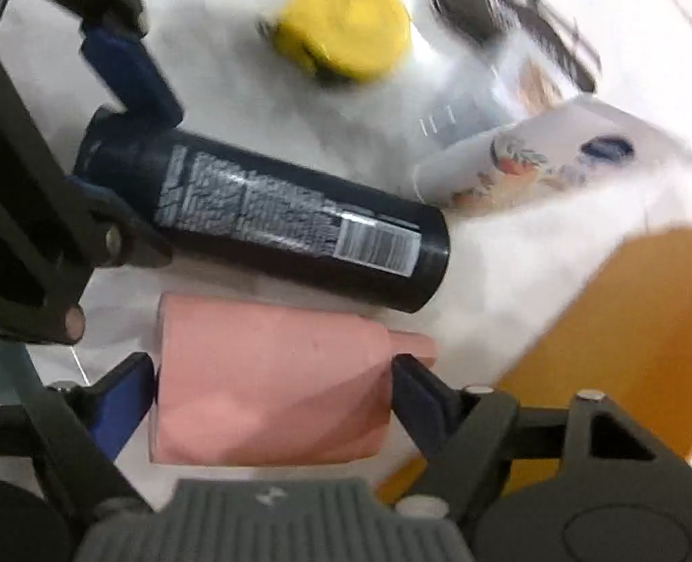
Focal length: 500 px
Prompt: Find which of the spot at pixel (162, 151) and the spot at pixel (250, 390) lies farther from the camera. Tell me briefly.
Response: The spot at pixel (162, 151) is deeper.

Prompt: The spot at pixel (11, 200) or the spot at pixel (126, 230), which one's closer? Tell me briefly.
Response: That would be the spot at pixel (11, 200).

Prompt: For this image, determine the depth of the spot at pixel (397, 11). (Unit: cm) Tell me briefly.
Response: Roughly 19.4 cm from the viewpoint.

